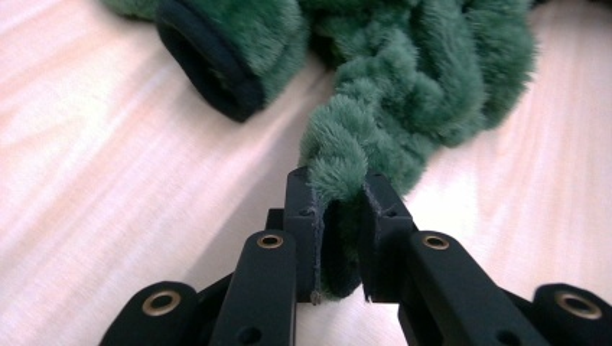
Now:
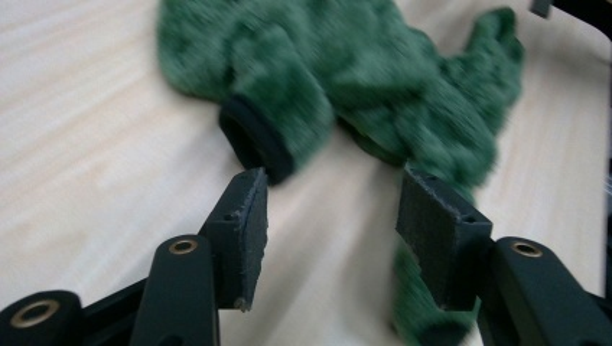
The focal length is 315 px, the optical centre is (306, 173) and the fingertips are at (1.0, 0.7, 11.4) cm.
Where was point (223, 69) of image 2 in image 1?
out of view
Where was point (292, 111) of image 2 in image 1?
[249, 13]
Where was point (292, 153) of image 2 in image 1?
[257, 72]
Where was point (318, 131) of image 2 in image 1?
[286, 43]
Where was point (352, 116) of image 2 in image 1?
[324, 25]
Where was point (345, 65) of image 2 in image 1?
out of view
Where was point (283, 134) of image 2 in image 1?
[241, 45]
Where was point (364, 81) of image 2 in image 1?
out of view
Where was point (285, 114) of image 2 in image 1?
[240, 17]
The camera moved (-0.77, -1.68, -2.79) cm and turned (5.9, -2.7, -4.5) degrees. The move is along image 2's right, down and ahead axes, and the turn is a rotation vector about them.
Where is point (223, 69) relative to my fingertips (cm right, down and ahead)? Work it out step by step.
Match in image 1: out of view, so can't triangulate
Depth by eye ≈ 16.8 cm
Right of the camera = (x - centre x) · depth / focal length = (223 - 306) · 16.8 / 315 = -4.4 cm
Down from the camera = (y - centre y) · depth / focal length = (69 - 173) · 16.8 / 315 = -5.5 cm
Offset = (right, down, depth) - fingertips = (-4.4, -5.5, 16.8) - (1.0, 0.7, 11.4) = (-5.4, -6.2, 5.4) cm
Would closing now pinch that exact spot? no
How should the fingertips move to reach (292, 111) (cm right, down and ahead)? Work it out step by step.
Match in image 1: (249, 13)
Lens distortion: small
Corrected for the turn = (249, 13) rotated by (-5.9, 2.7, 4.5) degrees = (277, 50)
Shift in y = 50 - 111 = -61 px
Pixels from centre = 50 - 173 = -123 px
Depth = (focal length · move down - pixels from centre · move ahead) / shift = (315 · (-1.68) - (-123) · (-2.79)) / (-61) = (-529.2 - 343.17) / (-61) = -872.37 / (-61) = 14.3 cm
Right of the camera = (x - centre x) · depth / focal length = (292 - 306) · 14.3 / 315 = -0.6 cm
Down from the camera = (y - centre y) · depth / focal length = (111 - 173) · 14.3 / 315 = -2.8 cm
Offset = (right, down, depth) - fingertips = (-0.6, -2.8, 14.3) - (1.0, 0.7, 11.4) = (-1.6, -3.5, 2.9) cm
Would closing now pinch that exact spot? no
